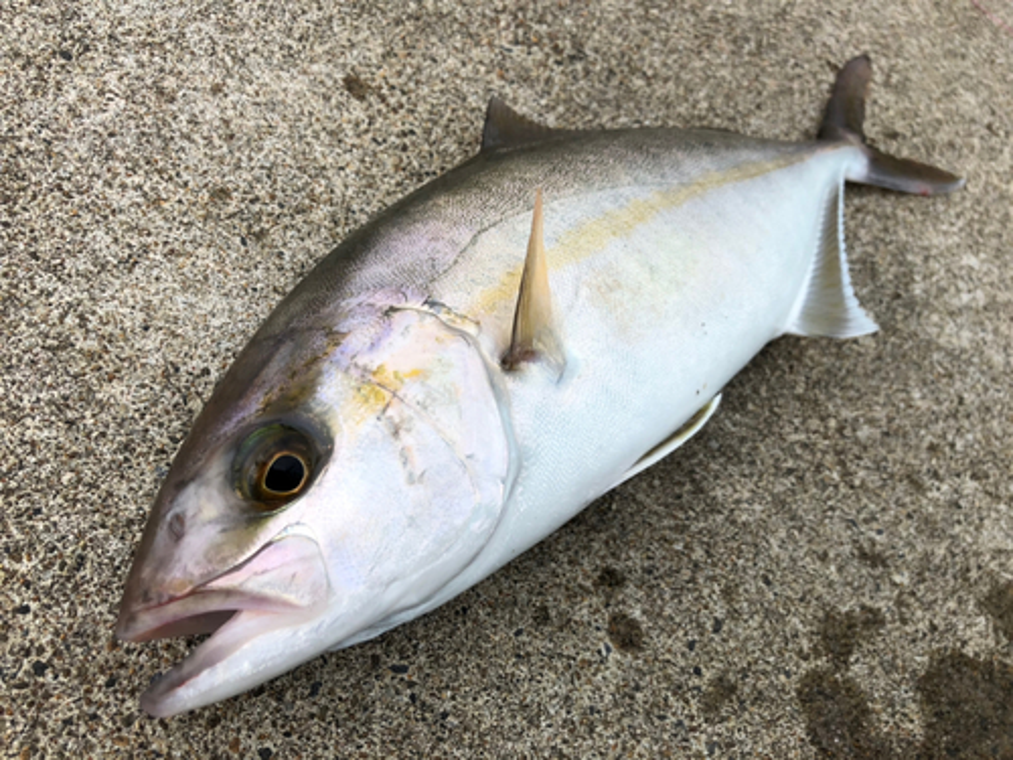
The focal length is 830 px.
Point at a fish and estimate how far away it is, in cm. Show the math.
Pixel: (487, 373)
Edge pixels: (116, 635), (864, 112)
Size in the image = sqrt((864 - 116)**2 + (635 - 112)**2) = 913 px
Real size ~ 34.0 cm
Distance = focal length * real size / size in the image = 830 * 34.0 / 913 = 30.9 cm
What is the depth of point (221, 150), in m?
0.434
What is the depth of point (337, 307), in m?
0.302
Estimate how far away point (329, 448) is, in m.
0.266
